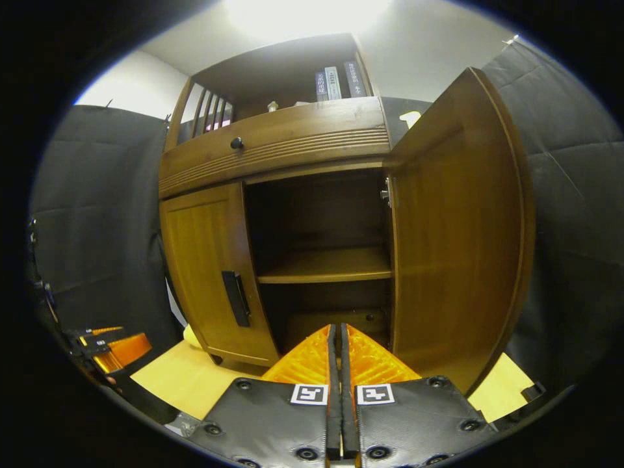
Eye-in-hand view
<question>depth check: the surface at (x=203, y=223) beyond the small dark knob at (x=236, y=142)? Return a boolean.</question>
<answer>true</answer>
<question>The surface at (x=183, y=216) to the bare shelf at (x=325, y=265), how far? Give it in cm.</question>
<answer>36 cm</answer>
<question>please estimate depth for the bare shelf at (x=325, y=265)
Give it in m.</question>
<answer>0.46 m</answer>
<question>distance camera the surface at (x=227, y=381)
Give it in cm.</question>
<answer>45 cm</answer>
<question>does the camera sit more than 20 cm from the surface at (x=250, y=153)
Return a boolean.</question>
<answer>true</answer>
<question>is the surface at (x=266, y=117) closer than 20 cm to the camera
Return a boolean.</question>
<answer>false</answer>
